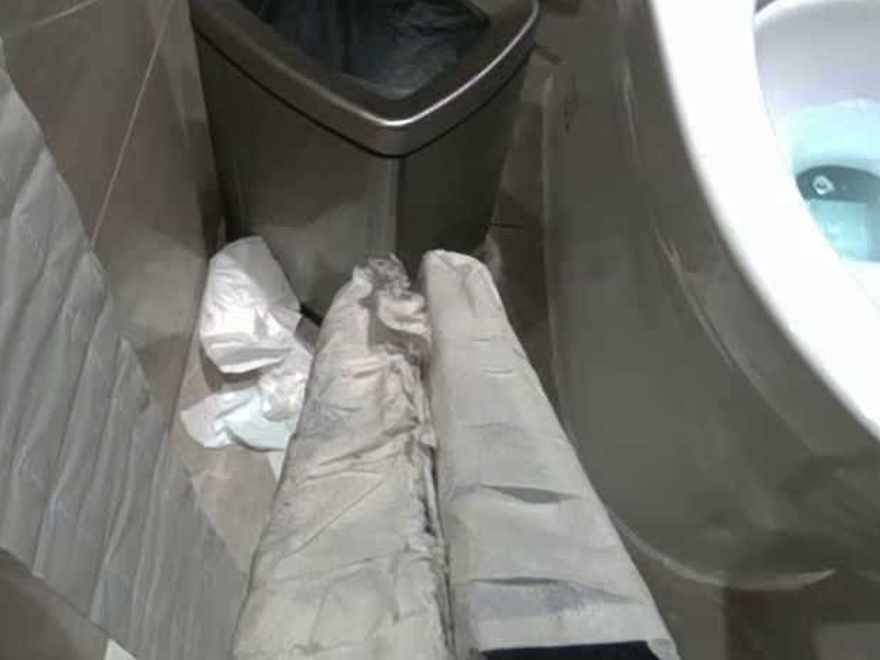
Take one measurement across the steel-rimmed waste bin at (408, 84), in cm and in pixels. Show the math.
Actual span ~ 25.1 cm
Edge pixels: (209, 119), (524, 64)
Span in the image = sqrt((524 - 209)**2 + (119 - 64)**2) = 320 px
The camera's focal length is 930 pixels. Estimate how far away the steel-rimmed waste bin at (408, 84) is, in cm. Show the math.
Depth = focal length * actual span / span in the image = 930 * 25.1 / 320 = 72.9 cm
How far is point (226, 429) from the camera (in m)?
0.83
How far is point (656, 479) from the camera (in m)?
0.74
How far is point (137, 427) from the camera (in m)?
0.37
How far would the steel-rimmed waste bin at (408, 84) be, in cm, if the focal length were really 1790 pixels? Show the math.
Depth = focal length * actual span / span in the image = 1790 * 25.1 / 320 = 140.4 cm
